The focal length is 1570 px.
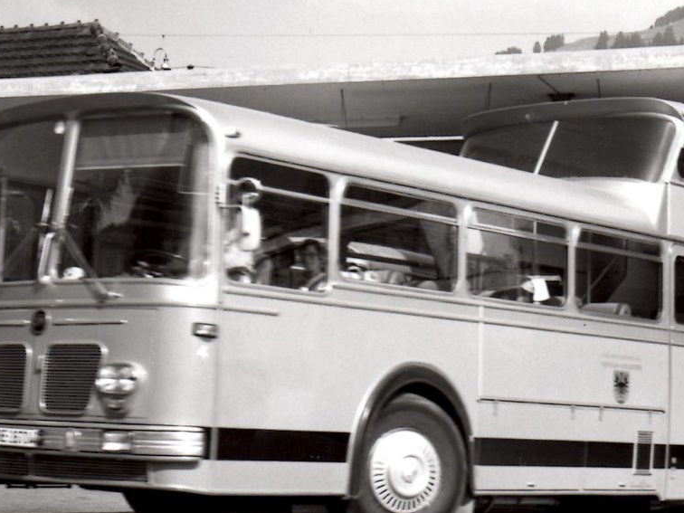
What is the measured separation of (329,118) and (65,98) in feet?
39.4

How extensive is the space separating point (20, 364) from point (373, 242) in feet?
8.13

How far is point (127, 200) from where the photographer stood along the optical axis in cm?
989

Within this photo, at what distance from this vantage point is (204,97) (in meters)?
20.9

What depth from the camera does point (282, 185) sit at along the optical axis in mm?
10155

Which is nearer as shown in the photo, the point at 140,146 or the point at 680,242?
the point at 140,146

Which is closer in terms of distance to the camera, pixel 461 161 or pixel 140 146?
pixel 140 146

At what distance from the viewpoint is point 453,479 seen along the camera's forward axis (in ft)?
36.3

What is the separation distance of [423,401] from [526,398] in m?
1.16

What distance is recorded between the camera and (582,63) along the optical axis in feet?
59.6

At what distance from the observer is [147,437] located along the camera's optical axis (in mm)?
9482

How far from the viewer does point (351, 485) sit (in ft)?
33.8

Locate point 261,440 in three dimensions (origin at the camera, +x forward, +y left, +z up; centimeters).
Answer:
(985, 51, -115)

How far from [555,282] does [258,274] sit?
3.14 m

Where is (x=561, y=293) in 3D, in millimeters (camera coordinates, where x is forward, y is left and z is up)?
(12273, -1720, -291)

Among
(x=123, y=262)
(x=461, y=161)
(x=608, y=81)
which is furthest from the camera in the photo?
(x=608, y=81)

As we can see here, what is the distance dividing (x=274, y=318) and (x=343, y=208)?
3.16 feet

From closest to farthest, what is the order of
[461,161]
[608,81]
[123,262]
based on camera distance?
[123,262]
[461,161]
[608,81]

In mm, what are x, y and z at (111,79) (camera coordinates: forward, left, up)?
(20654, 2989, 2304)

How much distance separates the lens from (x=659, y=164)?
13468 millimetres

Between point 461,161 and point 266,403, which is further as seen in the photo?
point 461,161

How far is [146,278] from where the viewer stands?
9.76 meters

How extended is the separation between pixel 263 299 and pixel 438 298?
1697 millimetres
